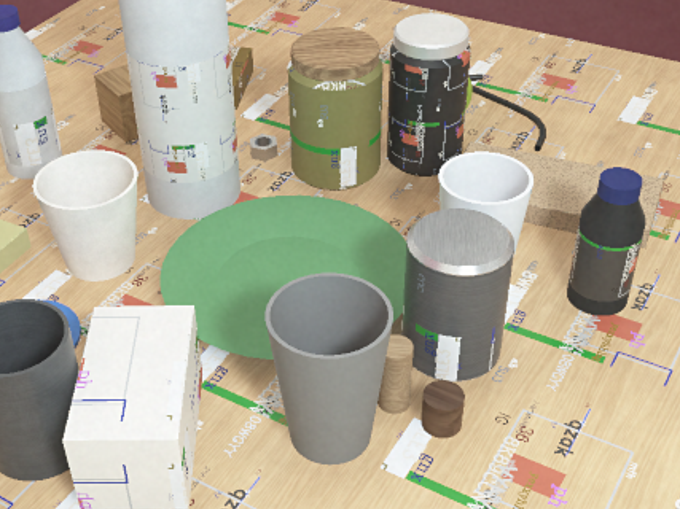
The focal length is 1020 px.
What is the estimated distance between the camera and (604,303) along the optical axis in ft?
2.655

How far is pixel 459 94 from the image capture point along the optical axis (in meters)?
0.920

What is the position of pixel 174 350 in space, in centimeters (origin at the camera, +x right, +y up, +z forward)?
(-11.2, -6.5, 68.3)

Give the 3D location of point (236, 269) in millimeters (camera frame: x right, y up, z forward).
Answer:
(-88, -13, 856)

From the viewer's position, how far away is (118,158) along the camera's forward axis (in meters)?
0.848

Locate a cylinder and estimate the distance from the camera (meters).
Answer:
(397,376), 0.712 meters

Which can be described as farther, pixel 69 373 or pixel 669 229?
pixel 669 229

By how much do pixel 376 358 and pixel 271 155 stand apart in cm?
39.8

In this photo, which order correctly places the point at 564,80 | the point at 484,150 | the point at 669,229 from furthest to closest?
the point at 564,80 > the point at 484,150 > the point at 669,229

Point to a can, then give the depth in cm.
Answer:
(456,293), 70.3 cm

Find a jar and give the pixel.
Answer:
[335,107]

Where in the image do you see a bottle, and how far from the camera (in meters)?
[18,94], 0.913 meters

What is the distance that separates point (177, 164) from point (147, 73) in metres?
0.088

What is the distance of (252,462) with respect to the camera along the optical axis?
0.700 meters

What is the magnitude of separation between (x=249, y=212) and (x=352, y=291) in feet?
0.809

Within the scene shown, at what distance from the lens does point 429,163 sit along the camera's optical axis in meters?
0.952

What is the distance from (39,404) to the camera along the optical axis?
645 mm

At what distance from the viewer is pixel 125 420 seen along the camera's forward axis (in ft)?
2.079

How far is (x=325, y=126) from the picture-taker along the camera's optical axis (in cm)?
90.2

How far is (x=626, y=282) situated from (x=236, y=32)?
0.601 m

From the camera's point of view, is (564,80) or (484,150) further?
(564,80)
